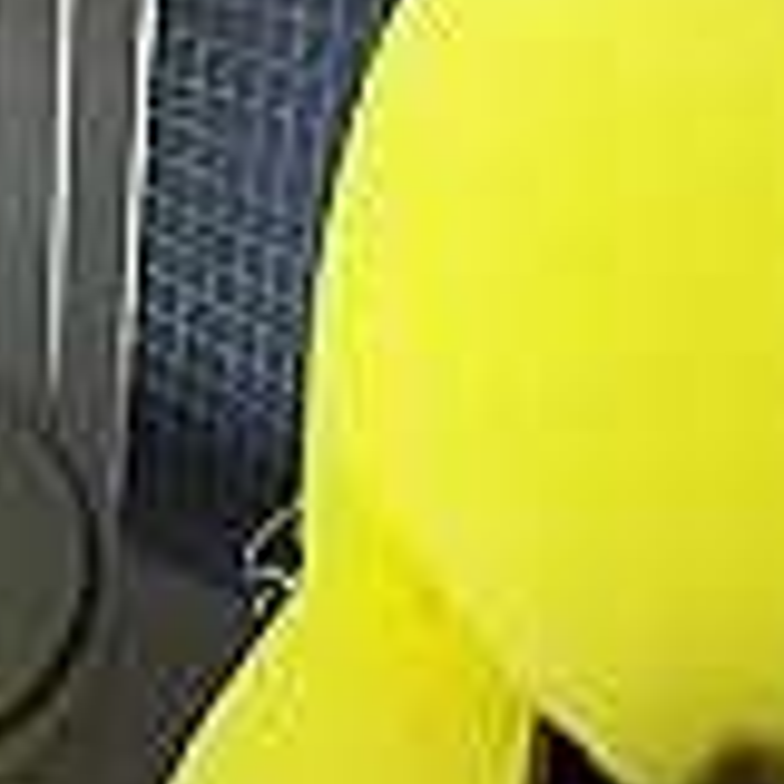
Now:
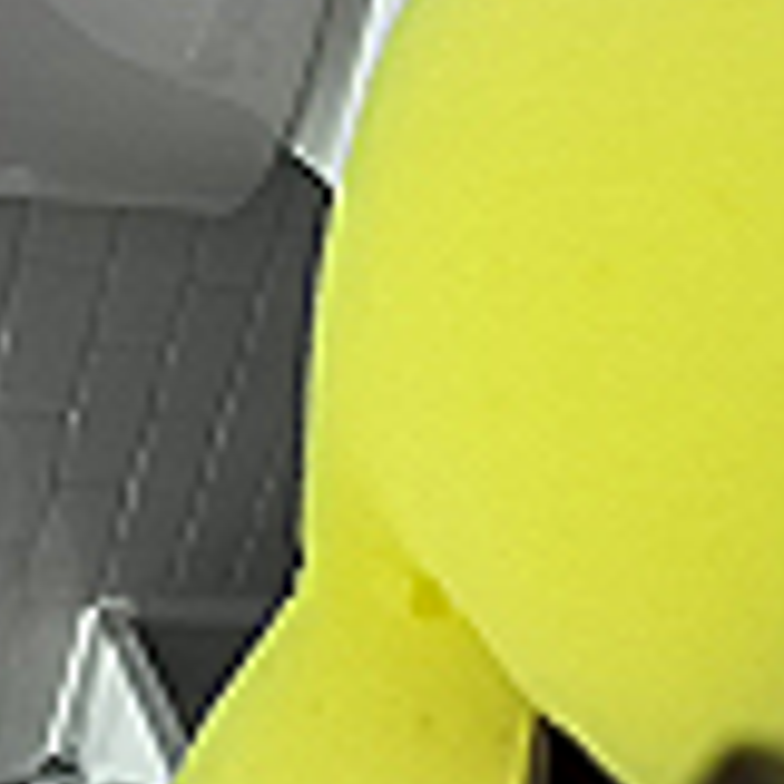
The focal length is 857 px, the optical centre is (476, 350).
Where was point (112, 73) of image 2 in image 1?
out of view
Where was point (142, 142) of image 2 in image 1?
out of view
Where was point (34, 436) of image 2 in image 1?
out of view
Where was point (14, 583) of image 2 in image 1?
out of view
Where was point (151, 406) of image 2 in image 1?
out of view
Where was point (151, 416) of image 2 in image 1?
out of view
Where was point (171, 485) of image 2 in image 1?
out of view
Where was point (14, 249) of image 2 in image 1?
out of view
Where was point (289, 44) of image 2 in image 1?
out of view
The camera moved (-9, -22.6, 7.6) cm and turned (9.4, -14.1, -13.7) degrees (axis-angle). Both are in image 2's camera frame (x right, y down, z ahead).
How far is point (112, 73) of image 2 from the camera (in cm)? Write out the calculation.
In image 1: out of view, so can't triangulate
Estimated depth ~ 58.3 cm
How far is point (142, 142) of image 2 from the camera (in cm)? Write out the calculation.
In image 1: out of view, so can't triangulate
Estimated depth ~ 62.1 cm
